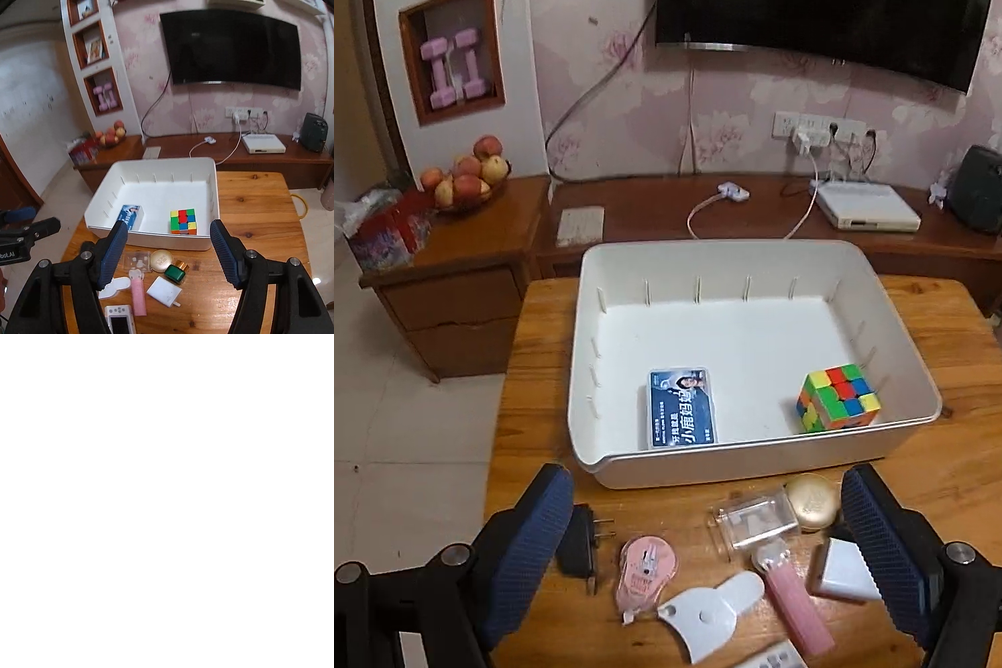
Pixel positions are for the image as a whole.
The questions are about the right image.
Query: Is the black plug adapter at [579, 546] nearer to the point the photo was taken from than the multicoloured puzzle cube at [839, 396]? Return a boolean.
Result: True
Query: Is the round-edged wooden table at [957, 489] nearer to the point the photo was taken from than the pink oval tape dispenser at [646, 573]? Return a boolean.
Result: False
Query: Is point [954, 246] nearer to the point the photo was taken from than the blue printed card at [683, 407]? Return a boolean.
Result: False
